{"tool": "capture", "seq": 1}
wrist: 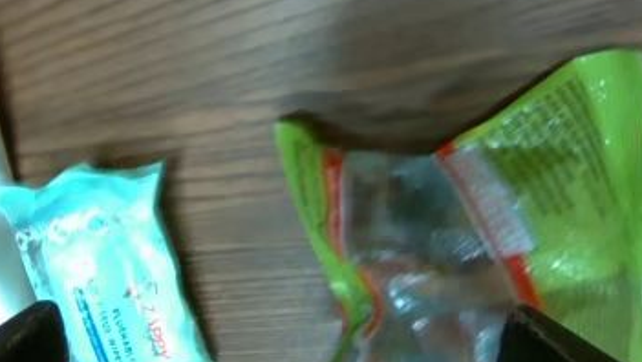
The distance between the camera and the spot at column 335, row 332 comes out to 305 millimeters.
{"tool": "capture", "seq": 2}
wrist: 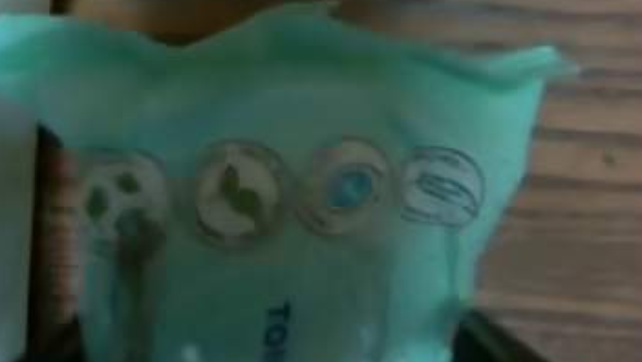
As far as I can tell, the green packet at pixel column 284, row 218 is 82 millimeters from the camera.
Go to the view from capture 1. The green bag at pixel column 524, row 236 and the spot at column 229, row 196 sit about 132 millimeters from each other.
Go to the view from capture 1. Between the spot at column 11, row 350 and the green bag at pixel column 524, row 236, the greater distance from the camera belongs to the green bag at pixel column 524, row 236.
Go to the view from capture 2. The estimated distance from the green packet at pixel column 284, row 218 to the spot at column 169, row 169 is 17 millimeters.
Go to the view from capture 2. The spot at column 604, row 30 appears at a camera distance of 114 millimeters.
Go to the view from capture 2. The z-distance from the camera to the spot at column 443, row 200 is 92 millimeters.
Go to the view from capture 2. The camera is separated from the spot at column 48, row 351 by 76 millimeters.
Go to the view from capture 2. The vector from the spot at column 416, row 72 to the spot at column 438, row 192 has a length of 18 millimeters.
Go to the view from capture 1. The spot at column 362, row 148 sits 269 millimeters from the camera.
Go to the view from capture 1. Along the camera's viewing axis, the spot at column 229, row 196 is 286 millimeters out.
